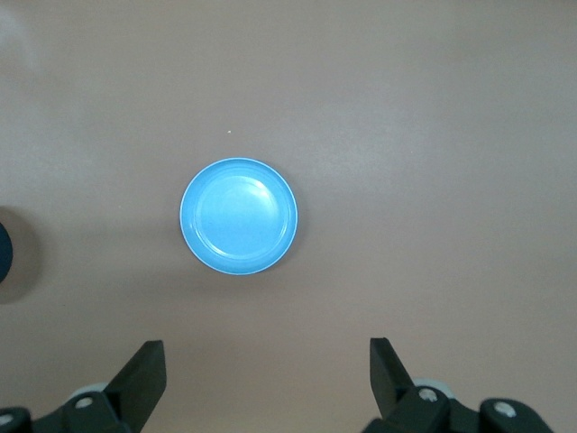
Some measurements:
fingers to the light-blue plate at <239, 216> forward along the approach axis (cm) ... 44
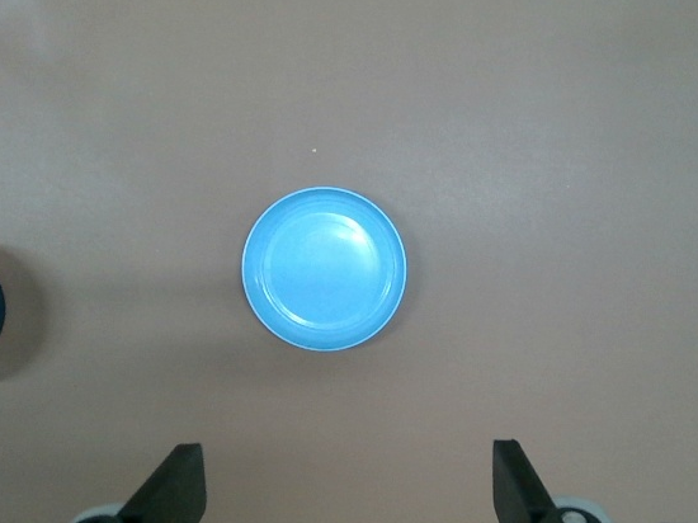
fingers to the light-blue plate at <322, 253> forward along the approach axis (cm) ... 44
